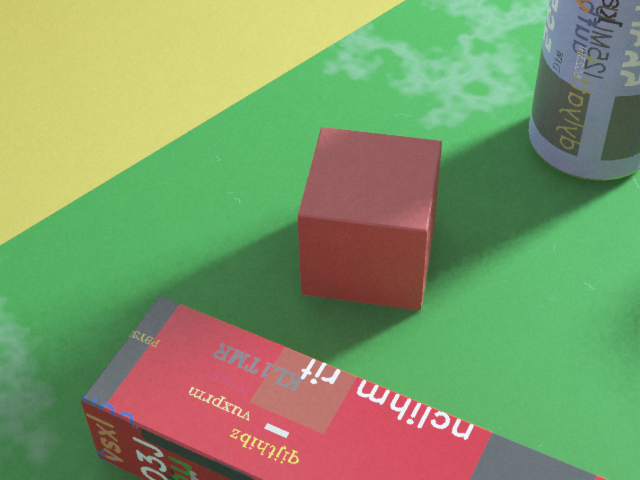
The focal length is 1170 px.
Operator: Camera distance of the cube at x=369, y=217?
Robot: approx. 41.1 cm
Operator: How far into the scene is the point at x=121, y=21, counting from the camera?
Robot: approx. 174.5 cm
Operator: How far is the cube at x=369, y=217 located from the point at x=537, y=466?
Robot: approx. 10.7 cm
Operator: ok so the point at x=537, y=466 and the point at x=406, y=250, which one is further away from the camera in this shot
Robot: the point at x=406, y=250
Operator: How far is the point at x=371, y=169 from me, looking through this camera?
Robot: approx. 42.7 cm
